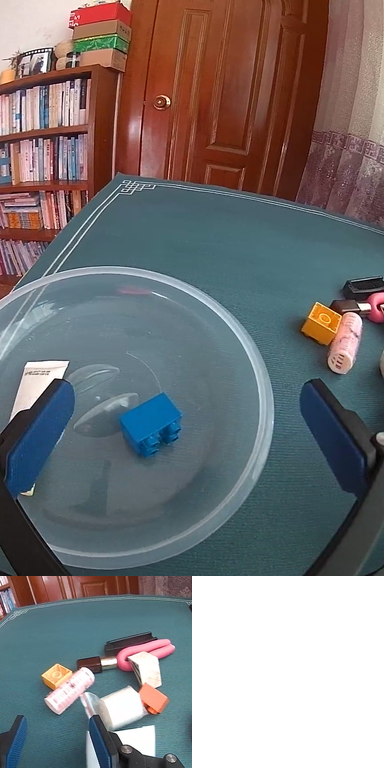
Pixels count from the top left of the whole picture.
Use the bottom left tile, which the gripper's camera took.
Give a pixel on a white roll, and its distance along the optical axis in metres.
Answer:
(123, 707), 0.155 metres

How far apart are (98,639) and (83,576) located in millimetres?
952

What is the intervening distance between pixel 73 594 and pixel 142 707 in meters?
1.166

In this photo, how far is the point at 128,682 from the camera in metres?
0.223

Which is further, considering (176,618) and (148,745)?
(176,618)

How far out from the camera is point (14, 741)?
0.251ft

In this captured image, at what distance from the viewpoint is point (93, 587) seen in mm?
1069

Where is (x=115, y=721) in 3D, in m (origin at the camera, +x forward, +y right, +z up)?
(0.151, 0.021, -0.048)

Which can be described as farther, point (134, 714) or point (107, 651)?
point (107, 651)

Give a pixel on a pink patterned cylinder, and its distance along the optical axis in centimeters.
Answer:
(69, 693), 19.1 centimeters

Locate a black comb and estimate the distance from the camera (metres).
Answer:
(130, 641), 0.267 metres

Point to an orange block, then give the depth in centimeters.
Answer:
(154,698), 16.3 centimeters

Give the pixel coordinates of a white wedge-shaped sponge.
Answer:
[134, 741]

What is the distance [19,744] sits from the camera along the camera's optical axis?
85 millimetres

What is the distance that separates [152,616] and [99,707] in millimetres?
310

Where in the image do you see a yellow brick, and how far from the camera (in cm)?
(56,675), 22.1 cm

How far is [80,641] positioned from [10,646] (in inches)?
6.94

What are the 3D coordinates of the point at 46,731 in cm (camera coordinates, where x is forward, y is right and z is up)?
(17.5, -5.8, -7.2)

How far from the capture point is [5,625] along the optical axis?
0.453m

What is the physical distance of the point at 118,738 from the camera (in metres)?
0.092

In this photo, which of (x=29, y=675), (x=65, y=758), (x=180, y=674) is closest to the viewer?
(x=65, y=758)

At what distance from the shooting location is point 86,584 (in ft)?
3.460

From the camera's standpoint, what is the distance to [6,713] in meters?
0.196
